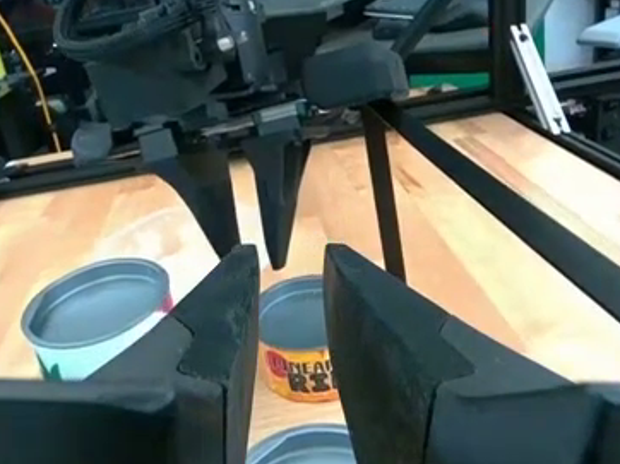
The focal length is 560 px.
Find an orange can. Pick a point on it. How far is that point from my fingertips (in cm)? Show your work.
Where the fingertips would meet: pixel (287, 264), depth ~ 11.0 cm
Orange can: pixel (297, 368), depth ~ 27.3 cm
Forward = object depth - fingertip depth = 27.3 - 11.0 = 16.3 cm
Right of the fingertips ~ 2.0 cm
Down from the fingertips ~ 8.0 cm
Distance = sqrt(forward**2 + right**2 + down**2) = sqrt(16.3**2 + 2.0**2 + 8.0**2) = 18.3 cm
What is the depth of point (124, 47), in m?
0.226
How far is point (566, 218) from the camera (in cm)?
47.2
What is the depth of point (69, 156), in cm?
85.8
